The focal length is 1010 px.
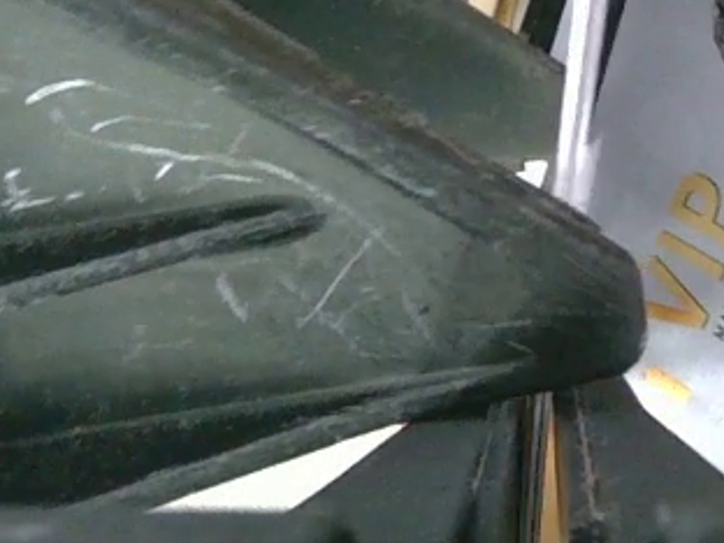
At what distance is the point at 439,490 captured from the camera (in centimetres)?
8.6

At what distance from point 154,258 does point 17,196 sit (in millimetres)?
13

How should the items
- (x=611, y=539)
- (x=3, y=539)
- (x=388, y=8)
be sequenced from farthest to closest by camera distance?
(x=388, y=8) > (x=611, y=539) > (x=3, y=539)

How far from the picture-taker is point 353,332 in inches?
4.03

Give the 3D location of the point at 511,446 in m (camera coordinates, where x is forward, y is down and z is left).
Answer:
(0.102, 0.018, -0.016)

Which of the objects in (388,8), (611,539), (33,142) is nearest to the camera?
(611,539)

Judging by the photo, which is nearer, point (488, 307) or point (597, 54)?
point (488, 307)

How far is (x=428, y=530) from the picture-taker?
7.7 centimetres

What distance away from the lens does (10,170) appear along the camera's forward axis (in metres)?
0.10

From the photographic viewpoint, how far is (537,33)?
0.513ft

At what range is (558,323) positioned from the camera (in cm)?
10.2

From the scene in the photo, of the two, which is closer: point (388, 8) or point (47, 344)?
point (47, 344)

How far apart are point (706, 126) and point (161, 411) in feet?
0.27

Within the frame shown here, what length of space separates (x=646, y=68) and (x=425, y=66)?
0.03m

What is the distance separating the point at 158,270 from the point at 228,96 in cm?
1.9

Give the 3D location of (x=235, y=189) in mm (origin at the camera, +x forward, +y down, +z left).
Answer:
(96, -8, 11)

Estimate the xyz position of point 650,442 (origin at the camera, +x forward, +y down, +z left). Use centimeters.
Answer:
(9.4, 1.7, -2.8)

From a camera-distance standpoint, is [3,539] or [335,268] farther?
[335,268]

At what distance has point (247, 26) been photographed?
9.2cm

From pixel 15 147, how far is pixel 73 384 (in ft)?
0.08

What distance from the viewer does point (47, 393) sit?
4.23 inches

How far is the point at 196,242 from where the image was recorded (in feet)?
0.32
